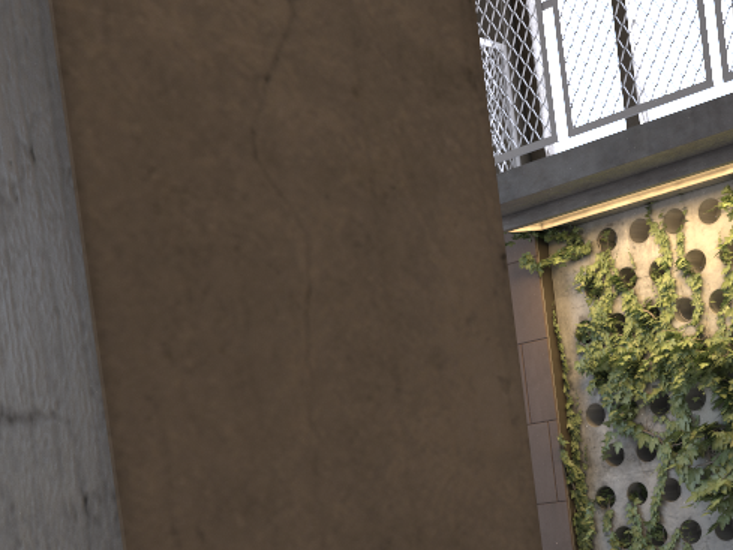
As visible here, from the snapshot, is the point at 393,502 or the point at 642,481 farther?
the point at 642,481

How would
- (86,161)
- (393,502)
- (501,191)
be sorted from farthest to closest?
(501,191) → (393,502) → (86,161)

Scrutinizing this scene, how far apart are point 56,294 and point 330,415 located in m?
0.27

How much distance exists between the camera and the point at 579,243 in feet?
27.0

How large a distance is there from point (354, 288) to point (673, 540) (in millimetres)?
6771

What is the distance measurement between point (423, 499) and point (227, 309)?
28 centimetres

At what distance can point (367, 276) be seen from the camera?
1.25 m

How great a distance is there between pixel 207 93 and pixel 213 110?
0.05 ft

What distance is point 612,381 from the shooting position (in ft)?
25.9

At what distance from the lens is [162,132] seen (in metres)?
1.11

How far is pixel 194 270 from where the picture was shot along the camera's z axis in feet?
3.60

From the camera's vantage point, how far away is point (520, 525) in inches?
52.5

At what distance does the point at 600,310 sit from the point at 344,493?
22.9 ft

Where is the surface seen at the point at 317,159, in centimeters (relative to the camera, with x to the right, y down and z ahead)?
(-4, -10, 123)

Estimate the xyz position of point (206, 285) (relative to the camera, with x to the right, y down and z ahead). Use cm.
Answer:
(-13, 1, 110)

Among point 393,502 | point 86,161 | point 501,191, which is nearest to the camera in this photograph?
point 86,161

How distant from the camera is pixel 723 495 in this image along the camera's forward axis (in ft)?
23.8

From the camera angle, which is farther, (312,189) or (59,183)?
(312,189)

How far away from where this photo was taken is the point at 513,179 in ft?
24.0

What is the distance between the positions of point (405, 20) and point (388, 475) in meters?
0.45

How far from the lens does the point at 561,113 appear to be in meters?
8.37

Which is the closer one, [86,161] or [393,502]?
[86,161]

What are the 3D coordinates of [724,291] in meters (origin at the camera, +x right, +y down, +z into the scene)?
(2.00, 0.10, 7.48)
